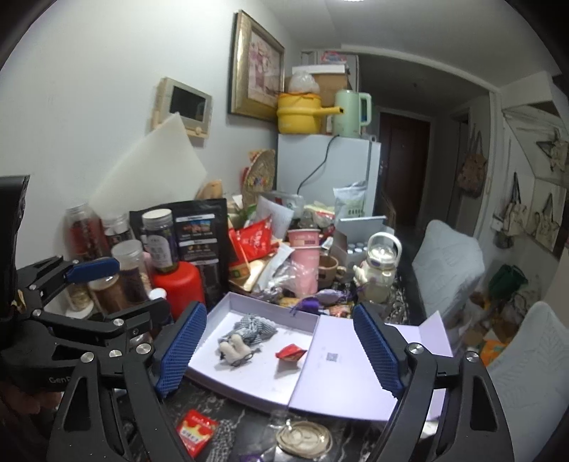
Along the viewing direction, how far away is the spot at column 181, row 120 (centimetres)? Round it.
Maybe 50cm.
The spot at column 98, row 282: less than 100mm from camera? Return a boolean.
False
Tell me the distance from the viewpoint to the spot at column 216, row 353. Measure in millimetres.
Around 397mm.
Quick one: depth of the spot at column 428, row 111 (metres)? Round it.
Close to 2.36m.
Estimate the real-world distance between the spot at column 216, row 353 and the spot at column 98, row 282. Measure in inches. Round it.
I'd say 11in.
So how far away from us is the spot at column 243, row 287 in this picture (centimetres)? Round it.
Maybe 52cm.
